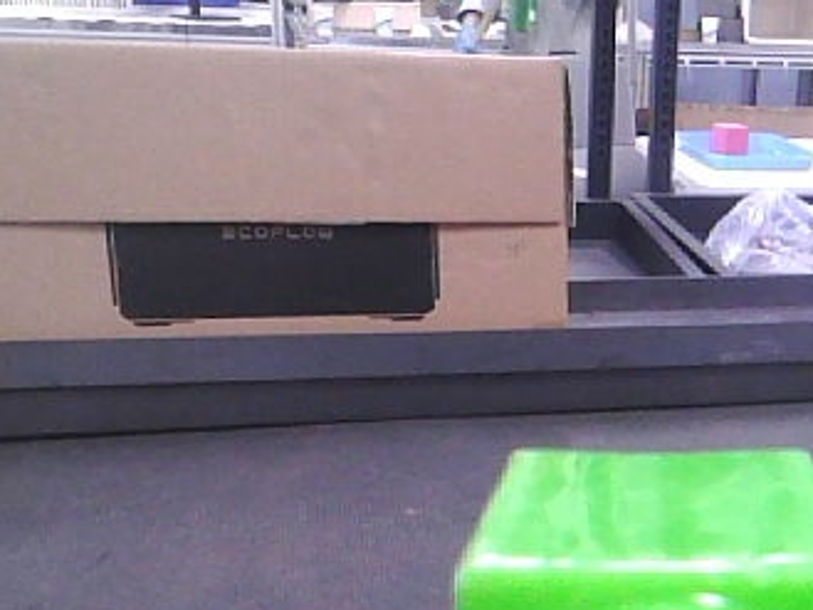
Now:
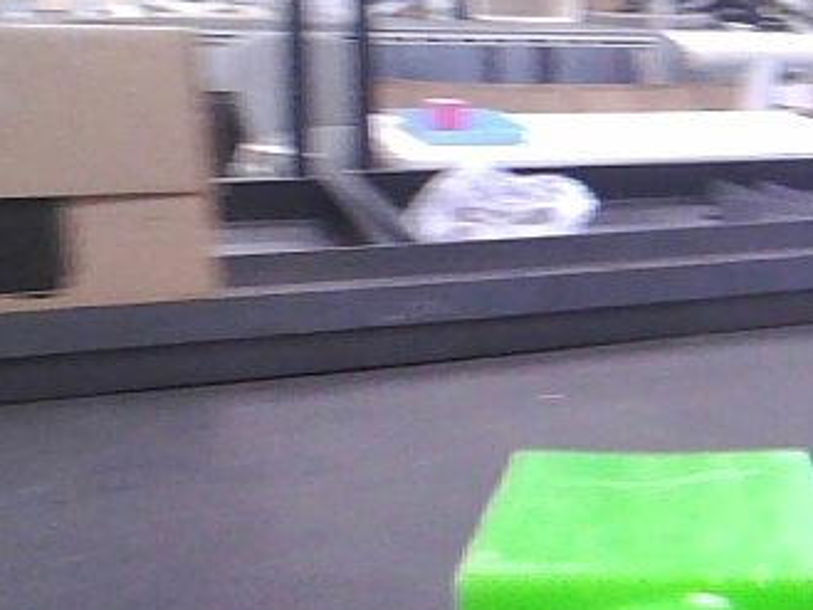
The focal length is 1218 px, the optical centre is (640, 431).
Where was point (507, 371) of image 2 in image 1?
out of view
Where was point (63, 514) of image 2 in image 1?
[433, 541]
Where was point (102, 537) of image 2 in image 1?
hidden
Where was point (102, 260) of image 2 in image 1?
[466, 286]
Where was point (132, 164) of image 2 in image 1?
[500, 192]
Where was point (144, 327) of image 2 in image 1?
[498, 353]
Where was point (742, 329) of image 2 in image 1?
out of view
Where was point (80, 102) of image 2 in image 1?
[460, 131]
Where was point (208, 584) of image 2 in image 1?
out of view
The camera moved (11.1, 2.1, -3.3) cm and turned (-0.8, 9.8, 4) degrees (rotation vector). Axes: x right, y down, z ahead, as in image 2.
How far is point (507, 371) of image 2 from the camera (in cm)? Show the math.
In image 1: out of view, so can't triangulate
Depth by eye ≈ 108.7 cm
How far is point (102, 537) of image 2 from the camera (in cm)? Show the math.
In image 1: hidden, so can't triangulate
Depth by eye ≈ 77.3 cm
